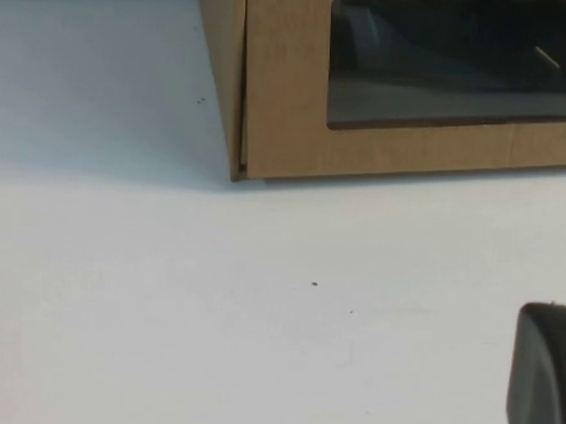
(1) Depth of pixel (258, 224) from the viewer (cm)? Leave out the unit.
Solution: 41.9
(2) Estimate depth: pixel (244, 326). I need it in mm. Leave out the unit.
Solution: 351
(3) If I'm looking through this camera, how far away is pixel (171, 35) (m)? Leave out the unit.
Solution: 0.637
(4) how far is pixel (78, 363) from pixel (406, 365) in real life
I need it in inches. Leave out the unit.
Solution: 5.5
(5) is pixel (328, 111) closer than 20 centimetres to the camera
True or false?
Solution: False.
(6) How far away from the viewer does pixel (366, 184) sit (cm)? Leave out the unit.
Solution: 46.0
